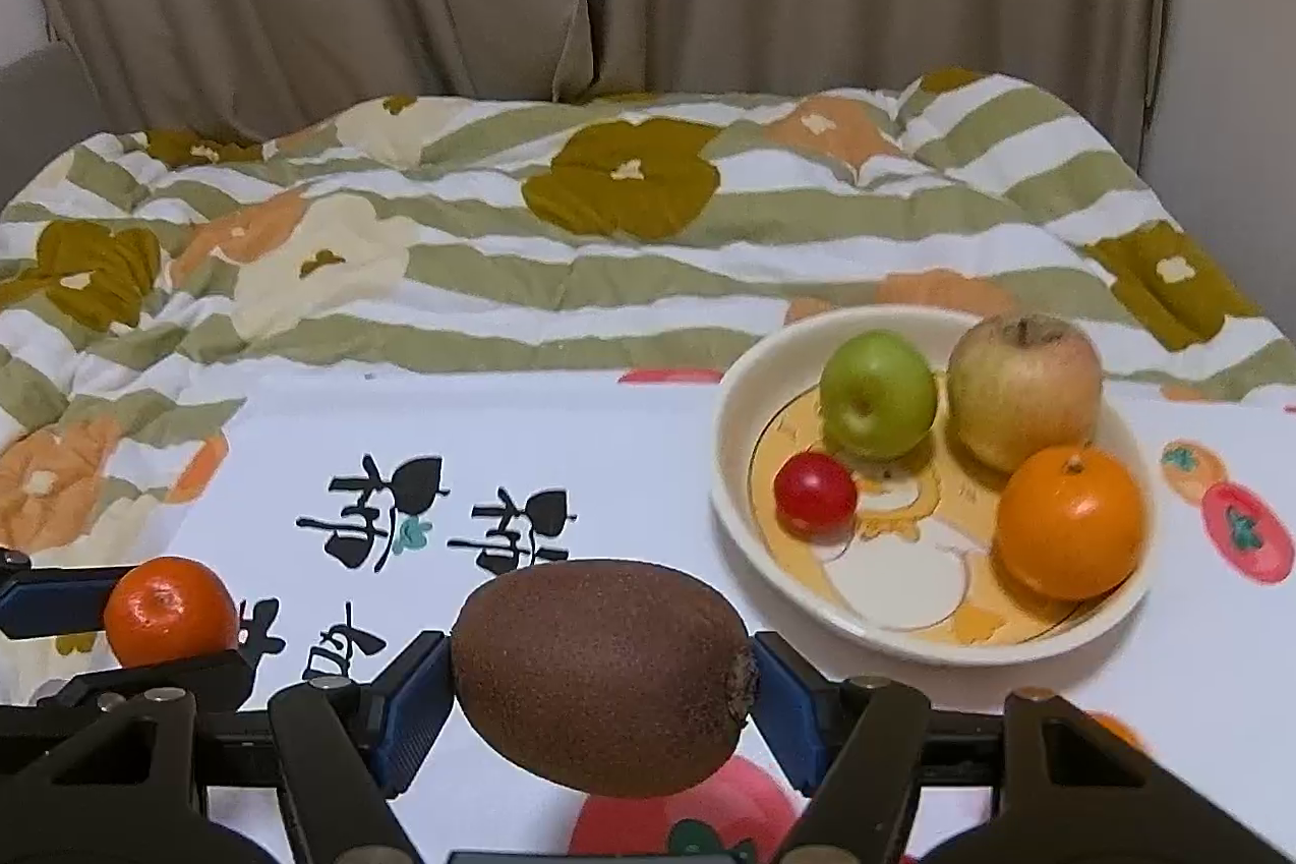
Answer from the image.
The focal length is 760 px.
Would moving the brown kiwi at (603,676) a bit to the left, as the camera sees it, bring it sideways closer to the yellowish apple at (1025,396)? no
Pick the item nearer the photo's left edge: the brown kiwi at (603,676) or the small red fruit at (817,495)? the brown kiwi
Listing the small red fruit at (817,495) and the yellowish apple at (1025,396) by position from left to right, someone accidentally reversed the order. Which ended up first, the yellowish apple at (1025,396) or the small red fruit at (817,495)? the yellowish apple
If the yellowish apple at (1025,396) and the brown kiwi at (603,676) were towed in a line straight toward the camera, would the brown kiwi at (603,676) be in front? yes
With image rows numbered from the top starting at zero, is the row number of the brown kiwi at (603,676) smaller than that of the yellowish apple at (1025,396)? no
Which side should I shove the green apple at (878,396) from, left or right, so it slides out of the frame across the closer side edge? left
